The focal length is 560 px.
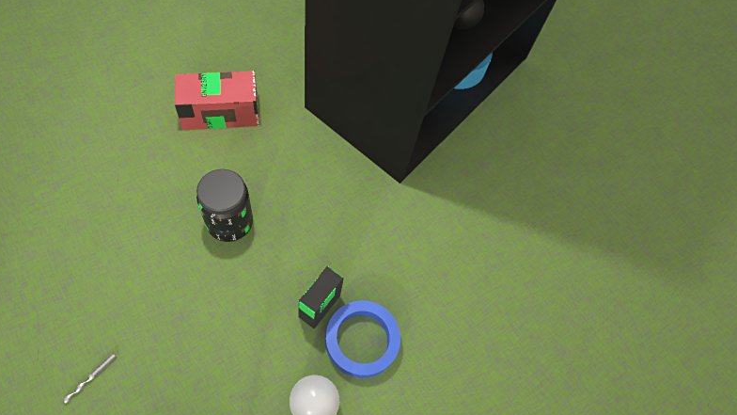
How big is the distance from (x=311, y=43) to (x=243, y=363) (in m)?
0.477

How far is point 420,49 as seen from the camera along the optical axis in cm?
68.8

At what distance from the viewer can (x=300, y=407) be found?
0.712 meters

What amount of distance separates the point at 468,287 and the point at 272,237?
315mm

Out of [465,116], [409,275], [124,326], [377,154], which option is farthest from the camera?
[465,116]

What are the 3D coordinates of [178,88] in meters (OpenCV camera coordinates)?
(-0.307, -0.191, 0.900)

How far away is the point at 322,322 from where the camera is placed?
2.704 feet

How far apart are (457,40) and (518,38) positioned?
0.273m

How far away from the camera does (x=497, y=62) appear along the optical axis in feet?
3.537

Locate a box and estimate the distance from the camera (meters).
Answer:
(320, 296), 0.757 meters

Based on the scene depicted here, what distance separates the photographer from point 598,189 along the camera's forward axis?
981mm

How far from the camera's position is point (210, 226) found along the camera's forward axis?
32.40 inches

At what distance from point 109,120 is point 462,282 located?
64.4cm

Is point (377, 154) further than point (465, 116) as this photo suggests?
No

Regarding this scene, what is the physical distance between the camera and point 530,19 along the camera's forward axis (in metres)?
1.024

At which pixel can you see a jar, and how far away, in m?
(225, 205), 0.775 m

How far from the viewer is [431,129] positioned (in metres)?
0.992

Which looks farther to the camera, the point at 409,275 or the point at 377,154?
the point at 377,154

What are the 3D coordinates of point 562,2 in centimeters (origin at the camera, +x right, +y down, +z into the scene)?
(39.9, -42.1, 118.1)
